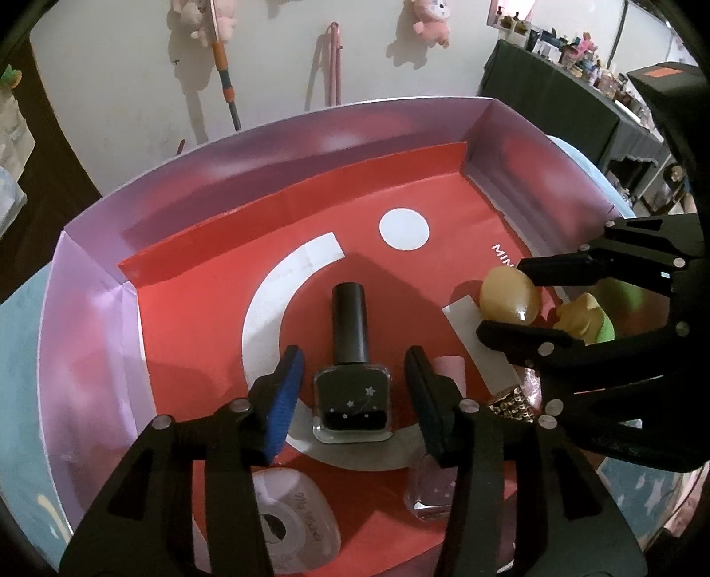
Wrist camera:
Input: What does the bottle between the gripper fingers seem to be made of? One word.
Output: Glass
Input: How much distance separates the camera from pixel <253, 436>? Answer in a sentence.
Output: Pixel <253, 436> is at a depth of 6.6 centimeters.
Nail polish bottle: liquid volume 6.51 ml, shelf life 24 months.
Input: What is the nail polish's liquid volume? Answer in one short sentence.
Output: The liquid volume is 6.51 ml.
Input: Which is closest to the camera between the pale pink bottle @ <428, 496> and the pink-walled box @ <266, 164>? Answer in a sentence.
Output: Between the pale pink bottle @ <428, 496> and the pink-walled box @ <266, 164>, the one that comes first in depth is the pale pink bottle.
Input: Depth to the dark nail polish bottle @ <352, 399>, please. Answer in a sentence.
Output: The z-distance from the camera to the dark nail polish bottle @ <352, 399> is 10.4 centimeters.
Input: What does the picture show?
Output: A black gripper reaches into an open box holding a dark nail polish bottle and several other small items.
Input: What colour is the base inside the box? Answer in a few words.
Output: Red with white shapes
